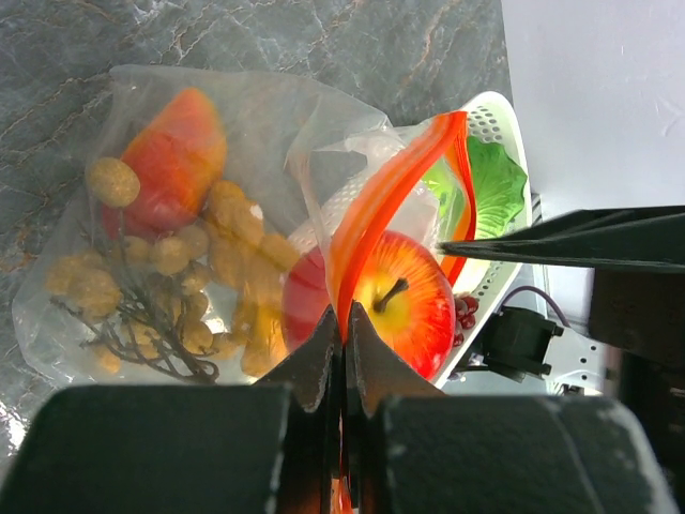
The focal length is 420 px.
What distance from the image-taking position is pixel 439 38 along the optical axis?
49.2 centimetres

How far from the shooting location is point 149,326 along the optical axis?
0.892 ft

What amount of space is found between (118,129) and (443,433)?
0.31m

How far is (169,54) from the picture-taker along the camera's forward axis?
29.4 cm

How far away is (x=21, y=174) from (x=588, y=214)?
31.4cm

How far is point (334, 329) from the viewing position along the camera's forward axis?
11.7 cm

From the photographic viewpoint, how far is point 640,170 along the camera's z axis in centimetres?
61.0

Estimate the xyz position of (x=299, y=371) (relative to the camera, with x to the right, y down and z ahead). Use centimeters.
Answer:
(-1.0, 2.3, 8.7)

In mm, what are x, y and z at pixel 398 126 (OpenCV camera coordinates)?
(55, -147, 469)

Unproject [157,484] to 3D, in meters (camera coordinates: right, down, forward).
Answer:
(-0.014, 0.016, 0.030)

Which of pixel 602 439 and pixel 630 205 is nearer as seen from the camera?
pixel 602 439

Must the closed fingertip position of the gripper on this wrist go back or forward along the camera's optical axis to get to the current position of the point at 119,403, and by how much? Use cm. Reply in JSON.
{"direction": "back", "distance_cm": 11.6}

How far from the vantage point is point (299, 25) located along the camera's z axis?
1.186 ft

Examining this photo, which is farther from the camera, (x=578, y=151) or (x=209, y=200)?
(x=578, y=151)

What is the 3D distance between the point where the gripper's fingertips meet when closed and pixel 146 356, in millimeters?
188

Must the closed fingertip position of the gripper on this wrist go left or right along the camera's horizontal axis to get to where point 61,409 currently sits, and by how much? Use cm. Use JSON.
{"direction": "left", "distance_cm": 2.2}

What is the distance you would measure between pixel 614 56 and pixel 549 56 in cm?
8.2

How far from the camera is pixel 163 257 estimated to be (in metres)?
0.27

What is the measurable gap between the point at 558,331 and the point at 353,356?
0.47m

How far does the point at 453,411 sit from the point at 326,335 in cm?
8.0

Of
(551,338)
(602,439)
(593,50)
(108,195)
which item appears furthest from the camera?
(593,50)

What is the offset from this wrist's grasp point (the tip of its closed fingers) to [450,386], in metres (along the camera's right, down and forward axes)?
(0.153, 0.172, 0.478)

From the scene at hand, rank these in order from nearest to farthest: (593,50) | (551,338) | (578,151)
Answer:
(551,338)
(593,50)
(578,151)

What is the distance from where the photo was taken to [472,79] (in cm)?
55.2

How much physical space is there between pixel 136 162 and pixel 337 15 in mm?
239

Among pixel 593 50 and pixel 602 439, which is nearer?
pixel 602 439

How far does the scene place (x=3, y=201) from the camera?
0.805 ft
